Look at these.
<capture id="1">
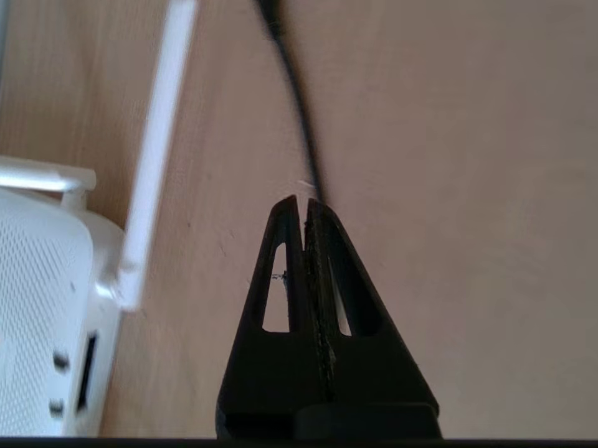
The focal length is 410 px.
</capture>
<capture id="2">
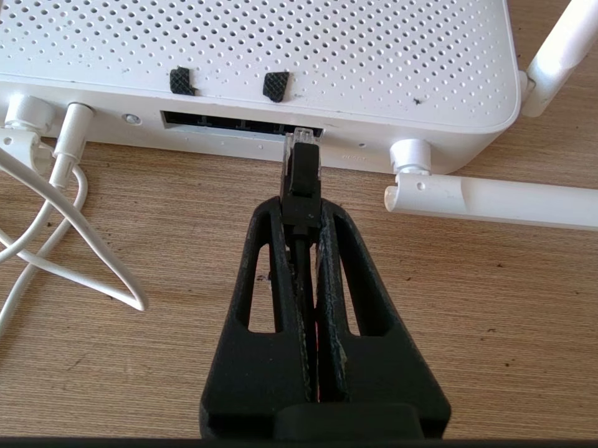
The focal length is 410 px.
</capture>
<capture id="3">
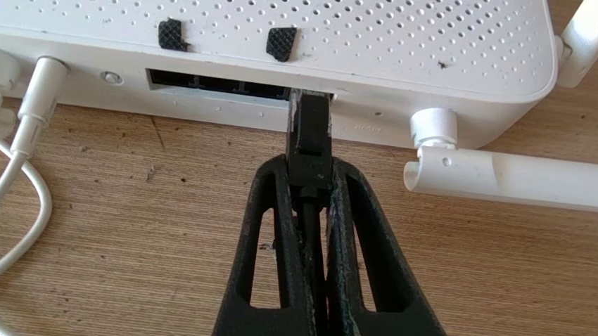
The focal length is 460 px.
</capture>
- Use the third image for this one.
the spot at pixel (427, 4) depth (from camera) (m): 0.146
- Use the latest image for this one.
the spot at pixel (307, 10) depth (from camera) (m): 0.138
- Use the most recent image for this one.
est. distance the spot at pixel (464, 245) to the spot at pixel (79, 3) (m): 0.139
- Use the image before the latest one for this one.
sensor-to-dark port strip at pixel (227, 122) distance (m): 0.145
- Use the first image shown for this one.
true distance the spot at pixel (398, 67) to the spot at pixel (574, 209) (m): 0.093
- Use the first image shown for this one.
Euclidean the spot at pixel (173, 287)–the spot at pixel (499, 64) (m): 0.199
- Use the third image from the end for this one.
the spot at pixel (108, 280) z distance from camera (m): 0.216
